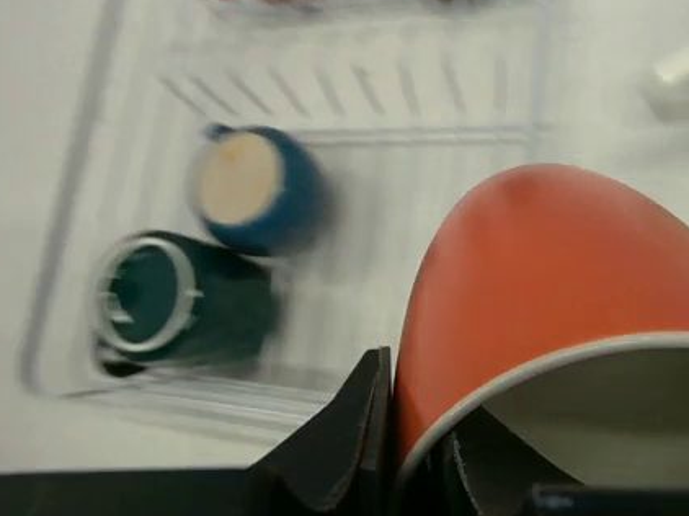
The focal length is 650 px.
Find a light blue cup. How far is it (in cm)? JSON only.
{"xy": [258, 183], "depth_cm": 39.6}
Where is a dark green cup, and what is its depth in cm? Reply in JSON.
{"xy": [178, 301], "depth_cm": 37.0}
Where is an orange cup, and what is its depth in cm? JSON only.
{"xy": [573, 312], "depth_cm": 9.4}
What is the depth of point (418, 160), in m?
0.463
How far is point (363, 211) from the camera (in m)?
0.469
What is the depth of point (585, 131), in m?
0.427
